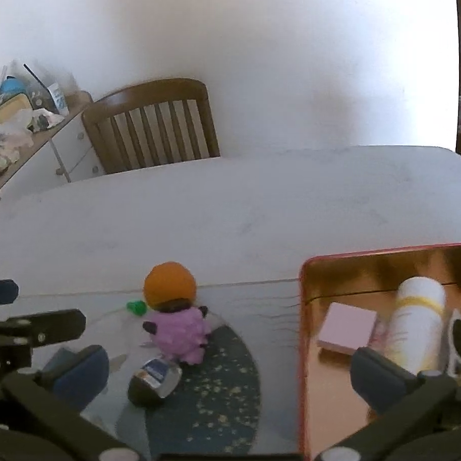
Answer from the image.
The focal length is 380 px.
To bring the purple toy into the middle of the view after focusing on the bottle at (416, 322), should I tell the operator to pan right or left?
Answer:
Left
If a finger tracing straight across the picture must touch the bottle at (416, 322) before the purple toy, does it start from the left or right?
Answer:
Right
